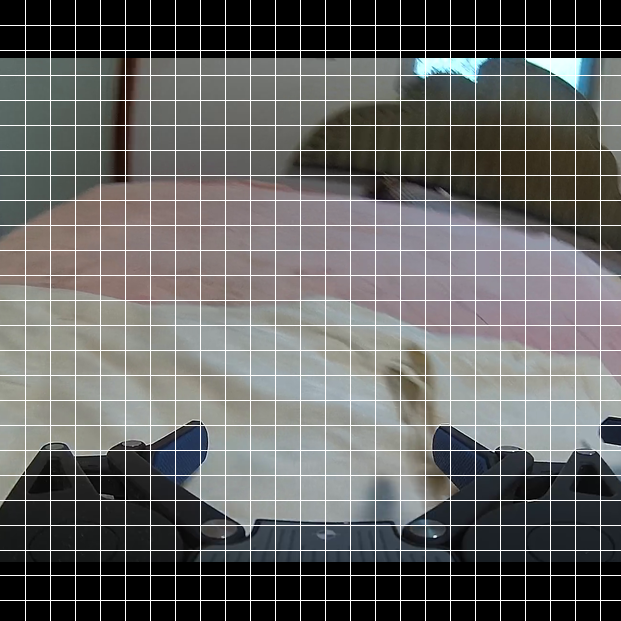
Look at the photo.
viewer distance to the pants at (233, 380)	20 cm
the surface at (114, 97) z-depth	109 cm
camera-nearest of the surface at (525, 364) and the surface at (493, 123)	The surface at (525, 364)
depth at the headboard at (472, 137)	129 cm
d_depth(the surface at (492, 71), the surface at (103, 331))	91 cm
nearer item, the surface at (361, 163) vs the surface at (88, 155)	The surface at (88, 155)
